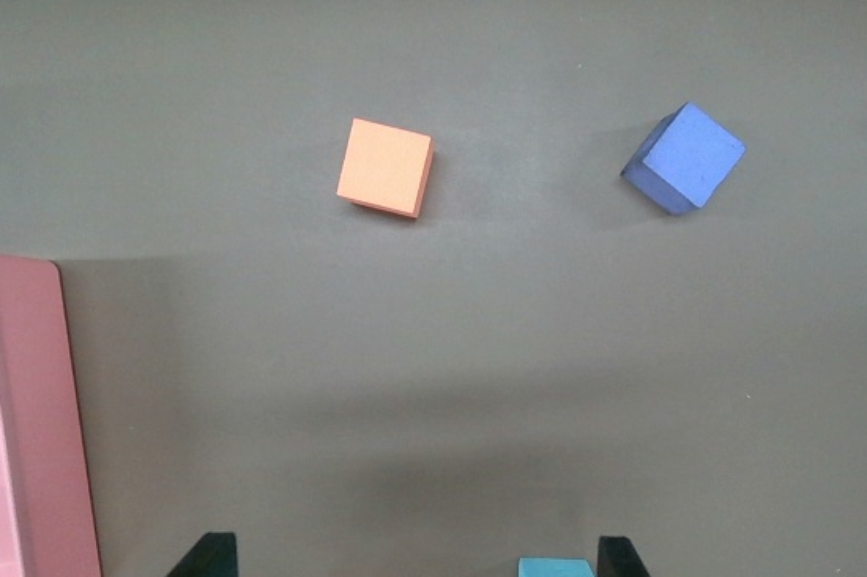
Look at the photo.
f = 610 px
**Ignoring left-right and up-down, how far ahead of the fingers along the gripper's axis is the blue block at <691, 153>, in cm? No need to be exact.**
Around 31 centimetres forward.

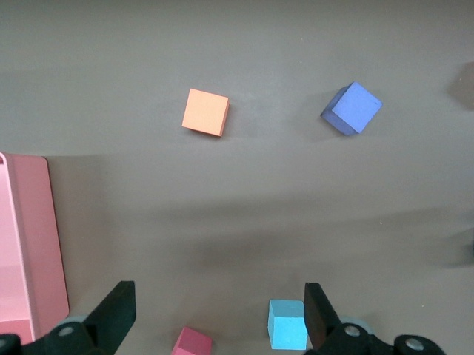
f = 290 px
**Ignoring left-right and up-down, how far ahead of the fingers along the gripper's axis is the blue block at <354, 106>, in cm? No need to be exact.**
Around 29 centimetres forward.

